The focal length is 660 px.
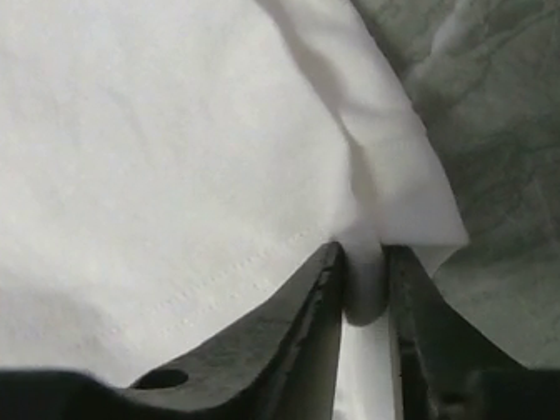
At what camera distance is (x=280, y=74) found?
5.42 inches

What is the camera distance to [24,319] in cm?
18.5

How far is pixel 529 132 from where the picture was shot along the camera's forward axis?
13.2 centimetres

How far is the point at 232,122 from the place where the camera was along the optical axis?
0.479 feet

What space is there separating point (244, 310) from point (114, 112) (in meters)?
0.056

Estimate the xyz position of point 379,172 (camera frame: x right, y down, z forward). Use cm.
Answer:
(2.2, -0.8, 14.1)

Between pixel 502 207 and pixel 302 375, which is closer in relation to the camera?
pixel 302 375

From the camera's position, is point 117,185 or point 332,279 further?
point 117,185

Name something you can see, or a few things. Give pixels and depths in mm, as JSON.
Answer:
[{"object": "hem", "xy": [392, 200], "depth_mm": 143}]

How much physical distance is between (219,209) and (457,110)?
0.194ft

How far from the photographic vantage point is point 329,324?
0.119 metres

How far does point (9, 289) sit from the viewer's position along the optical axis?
7.19 inches

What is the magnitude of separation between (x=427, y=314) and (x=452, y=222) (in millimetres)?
49

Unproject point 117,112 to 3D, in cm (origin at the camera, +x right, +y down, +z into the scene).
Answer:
(-3.6, -2.2, 15.4)

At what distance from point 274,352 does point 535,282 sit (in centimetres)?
8.4

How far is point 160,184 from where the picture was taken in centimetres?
15.8

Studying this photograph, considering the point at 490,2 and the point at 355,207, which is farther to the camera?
the point at 355,207

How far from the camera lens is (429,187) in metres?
0.141
